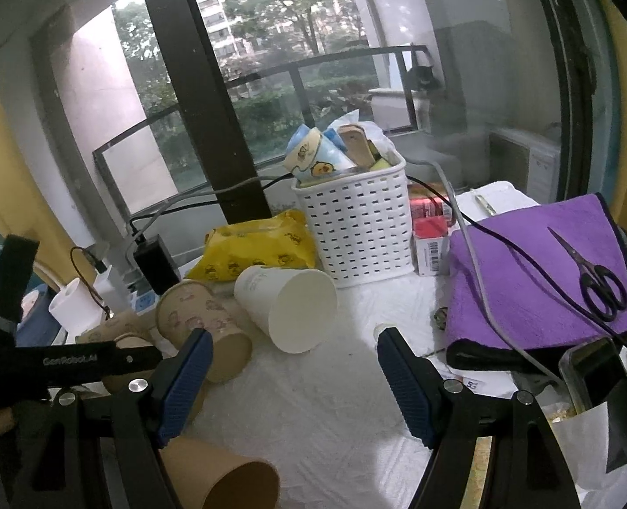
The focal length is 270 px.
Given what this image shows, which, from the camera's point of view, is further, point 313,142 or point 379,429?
point 313,142

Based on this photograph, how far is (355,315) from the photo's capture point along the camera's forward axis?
240 millimetres

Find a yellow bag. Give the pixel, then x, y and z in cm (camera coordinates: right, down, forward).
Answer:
[255,248], at (-5.9, -0.7, 27.2)

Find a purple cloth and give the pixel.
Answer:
(537, 278)

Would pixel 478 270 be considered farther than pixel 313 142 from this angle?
No

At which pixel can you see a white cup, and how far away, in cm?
[290,305], 20.2 cm

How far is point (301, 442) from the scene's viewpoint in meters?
0.155

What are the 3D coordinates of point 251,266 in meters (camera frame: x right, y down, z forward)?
(-0.063, 0.012, 0.272)

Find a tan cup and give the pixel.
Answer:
(202, 322)

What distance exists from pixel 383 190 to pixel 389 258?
68 mm

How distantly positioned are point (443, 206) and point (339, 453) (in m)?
0.243

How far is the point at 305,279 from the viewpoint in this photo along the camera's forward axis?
0.209 metres

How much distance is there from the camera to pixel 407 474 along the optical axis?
0.383 feet

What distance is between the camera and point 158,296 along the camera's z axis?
1.010ft

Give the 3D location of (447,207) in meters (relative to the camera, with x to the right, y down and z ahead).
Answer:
(0.138, -0.049, 0.253)

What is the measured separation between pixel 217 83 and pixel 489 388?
0.411 meters

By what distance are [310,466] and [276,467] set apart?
24 mm

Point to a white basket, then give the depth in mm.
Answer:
(356,221), 231 mm

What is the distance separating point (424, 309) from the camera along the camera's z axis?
220 mm

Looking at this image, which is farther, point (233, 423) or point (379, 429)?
point (233, 423)

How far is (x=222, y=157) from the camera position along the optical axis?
1.079ft

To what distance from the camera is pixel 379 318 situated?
0.228 metres
